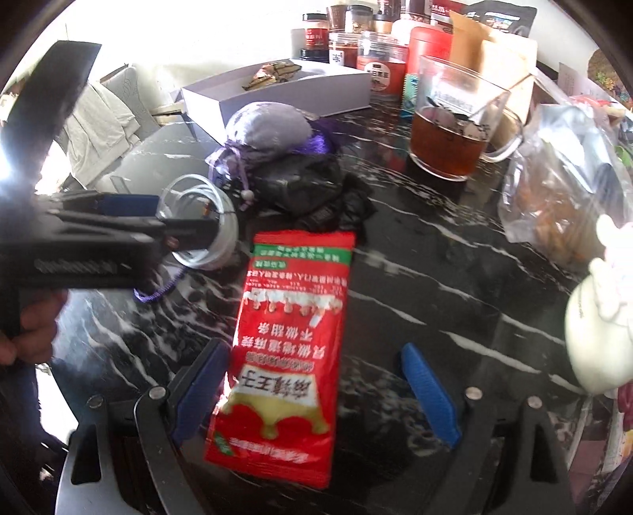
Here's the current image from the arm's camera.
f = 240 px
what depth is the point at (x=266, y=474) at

7.8cm

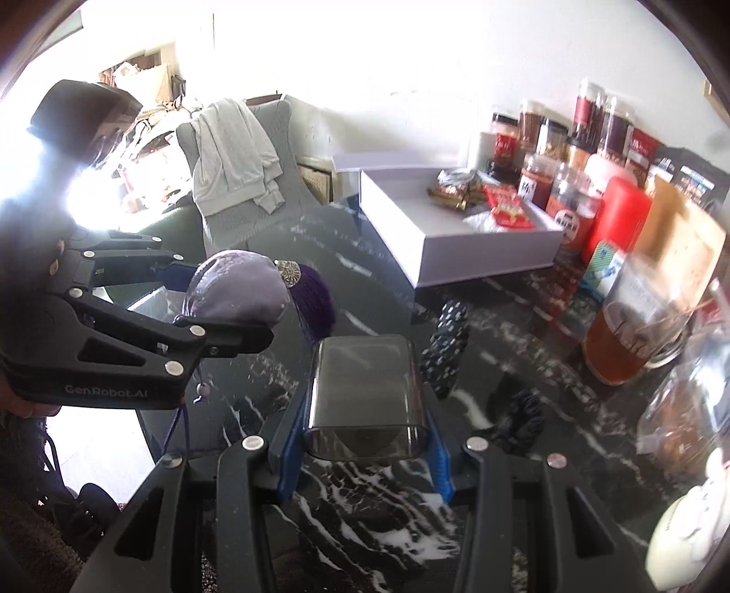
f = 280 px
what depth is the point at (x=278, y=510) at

14.4cm

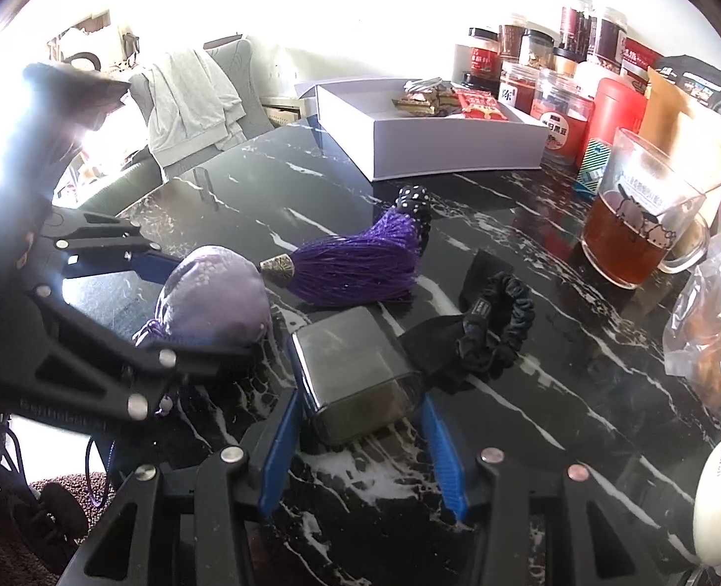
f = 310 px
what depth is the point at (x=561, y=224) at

23.7cm

